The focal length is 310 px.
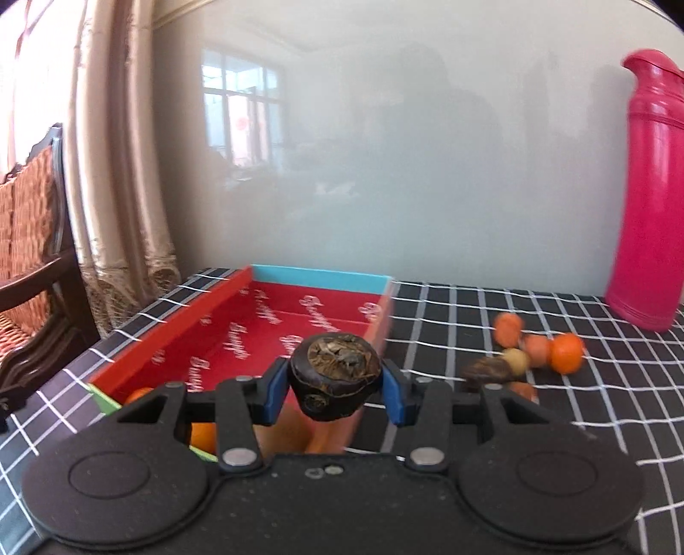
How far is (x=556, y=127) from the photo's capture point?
322 mm

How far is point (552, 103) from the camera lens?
0.31 meters

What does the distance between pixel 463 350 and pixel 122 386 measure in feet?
1.00

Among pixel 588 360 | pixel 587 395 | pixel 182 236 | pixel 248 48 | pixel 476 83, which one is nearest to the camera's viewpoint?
pixel 587 395

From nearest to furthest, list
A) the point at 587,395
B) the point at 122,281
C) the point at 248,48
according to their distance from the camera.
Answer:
the point at 587,395 → the point at 248,48 → the point at 122,281

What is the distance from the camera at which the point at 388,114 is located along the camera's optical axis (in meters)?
0.40

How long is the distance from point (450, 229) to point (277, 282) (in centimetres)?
25.8

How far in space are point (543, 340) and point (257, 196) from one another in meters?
0.47

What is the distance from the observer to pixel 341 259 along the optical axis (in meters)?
0.51

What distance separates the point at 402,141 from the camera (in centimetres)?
40.9

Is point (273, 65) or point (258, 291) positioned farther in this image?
point (273, 65)

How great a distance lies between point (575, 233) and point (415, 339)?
1.020 ft

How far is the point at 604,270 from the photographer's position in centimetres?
36.6

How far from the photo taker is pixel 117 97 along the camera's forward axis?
1.316 ft

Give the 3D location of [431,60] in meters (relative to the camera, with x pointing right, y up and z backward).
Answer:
(0.135, 0.322, -0.344)

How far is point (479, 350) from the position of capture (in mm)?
289

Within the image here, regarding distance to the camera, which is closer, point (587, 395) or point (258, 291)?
point (587, 395)

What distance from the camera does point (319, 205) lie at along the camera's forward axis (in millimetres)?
488

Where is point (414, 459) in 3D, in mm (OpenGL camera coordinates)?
(16, -33, -55)

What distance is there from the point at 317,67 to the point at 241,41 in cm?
16.1

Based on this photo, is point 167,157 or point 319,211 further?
point 167,157

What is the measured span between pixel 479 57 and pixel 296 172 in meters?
0.34

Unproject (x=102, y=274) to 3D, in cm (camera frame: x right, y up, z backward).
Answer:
(-43.0, 3.0, -47.4)
